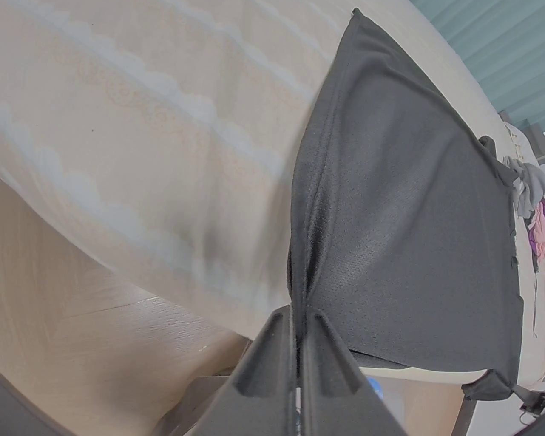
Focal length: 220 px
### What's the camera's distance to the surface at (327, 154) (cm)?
Maybe 14.9 centimeters.

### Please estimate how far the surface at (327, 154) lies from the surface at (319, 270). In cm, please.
Looks like 8.0 centimeters.

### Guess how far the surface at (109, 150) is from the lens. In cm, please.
10.0 centimeters from the camera.

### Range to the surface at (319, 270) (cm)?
Somewhere near 12.8 centimeters.

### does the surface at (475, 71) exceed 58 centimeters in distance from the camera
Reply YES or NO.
YES

